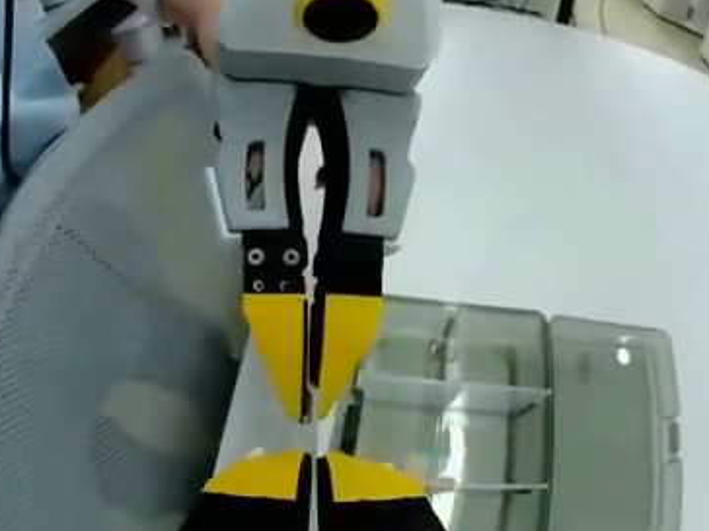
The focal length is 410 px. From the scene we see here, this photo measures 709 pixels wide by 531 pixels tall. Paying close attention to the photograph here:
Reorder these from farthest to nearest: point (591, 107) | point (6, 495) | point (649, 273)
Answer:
point (591, 107) → point (649, 273) → point (6, 495)

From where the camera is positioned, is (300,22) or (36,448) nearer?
(300,22)

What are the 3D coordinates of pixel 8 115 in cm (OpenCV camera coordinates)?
(-18.7, -8.5, 15.6)

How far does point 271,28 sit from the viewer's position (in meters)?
0.111

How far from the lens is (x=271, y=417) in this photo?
24.9 centimetres

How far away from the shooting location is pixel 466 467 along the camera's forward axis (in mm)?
230

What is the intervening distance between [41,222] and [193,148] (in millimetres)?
130

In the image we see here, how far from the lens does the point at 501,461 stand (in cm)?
23.0

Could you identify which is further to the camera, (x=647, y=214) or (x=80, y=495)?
(x=647, y=214)

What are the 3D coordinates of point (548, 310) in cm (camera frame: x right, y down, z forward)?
(14.9, 3.3, 29.0)

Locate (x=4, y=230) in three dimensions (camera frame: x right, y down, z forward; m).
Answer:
(-0.187, -0.020, 0.163)

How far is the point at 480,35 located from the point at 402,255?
43.8cm

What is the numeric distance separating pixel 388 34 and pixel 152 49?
215.6cm

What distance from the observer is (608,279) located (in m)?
0.304

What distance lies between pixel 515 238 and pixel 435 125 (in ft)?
0.509

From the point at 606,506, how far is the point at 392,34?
27.2 cm

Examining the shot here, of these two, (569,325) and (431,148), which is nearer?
(569,325)

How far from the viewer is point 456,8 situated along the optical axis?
604mm

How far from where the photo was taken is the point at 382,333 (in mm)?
283

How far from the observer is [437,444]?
239 mm

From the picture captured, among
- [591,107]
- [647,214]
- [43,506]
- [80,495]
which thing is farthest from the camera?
[591,107]

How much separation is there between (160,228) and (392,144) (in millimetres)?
197

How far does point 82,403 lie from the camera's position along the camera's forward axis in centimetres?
21.4
